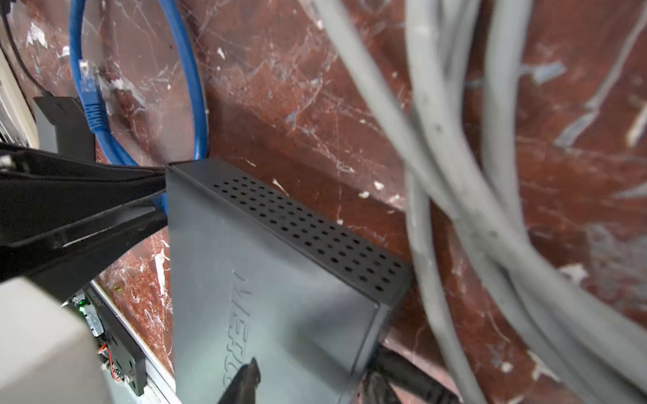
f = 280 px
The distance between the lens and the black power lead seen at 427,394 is 8.7 centimeters.
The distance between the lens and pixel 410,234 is 8.6 centimeters.
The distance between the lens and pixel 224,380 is 13.1 centimeters.
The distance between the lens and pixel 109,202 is 11.6 centimeters.
